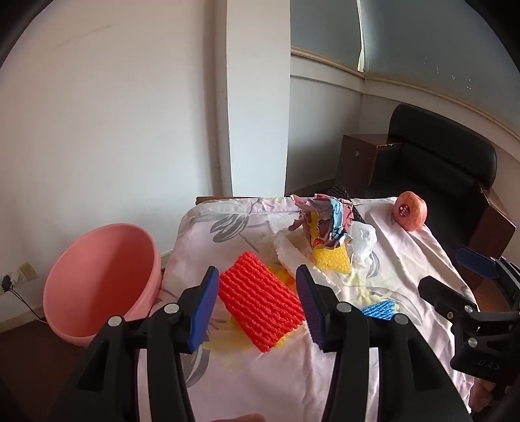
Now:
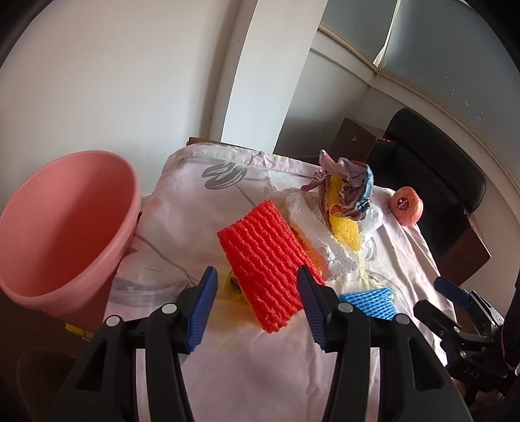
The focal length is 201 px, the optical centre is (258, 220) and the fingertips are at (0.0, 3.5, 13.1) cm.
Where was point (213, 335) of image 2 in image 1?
[222, 357]
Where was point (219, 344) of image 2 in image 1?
[227, 364]
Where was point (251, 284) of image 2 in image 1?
[239, 316]
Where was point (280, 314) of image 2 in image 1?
[268, 337]
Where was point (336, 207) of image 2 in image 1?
[317, 240]
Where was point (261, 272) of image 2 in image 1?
[245, 307]
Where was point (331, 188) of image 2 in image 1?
[312, 223]
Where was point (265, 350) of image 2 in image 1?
[265, 367]
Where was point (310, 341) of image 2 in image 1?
[307, 359]
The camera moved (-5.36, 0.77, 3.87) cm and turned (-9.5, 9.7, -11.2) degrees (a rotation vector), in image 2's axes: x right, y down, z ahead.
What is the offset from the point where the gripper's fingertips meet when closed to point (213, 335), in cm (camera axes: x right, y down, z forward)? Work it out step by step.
Match in image 1: (222, 357)
Lens distortion: too large to triangulate
Estimated depth: about 13.9 cm
Right of the camera: about -3.7 cm
Down from the camera: about 9.3 cm
Offset = (right, down, depth) - fingertips = (-3.7, 9.3, 13.9) - (0.0, 3.5, 13.1) = (-3.7, 5.8, 0.8) cm
Between the fingers? no
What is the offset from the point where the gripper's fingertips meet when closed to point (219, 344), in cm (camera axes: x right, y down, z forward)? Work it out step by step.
Match in image 1: (227, 364)
Lens distortion: too large to triangulate
Estimated depth: about 13.5 cm
Right of the camera: about -3.1 cm
Down from the camera: about 9.8 cm
Offset = (right, down, depth) - fingertips = (-3.1, 9.8, 13.5) - (0.0, 3.5, 13.1) = (-3.1, 6.3, 0.4) cm
Between the fingers? no
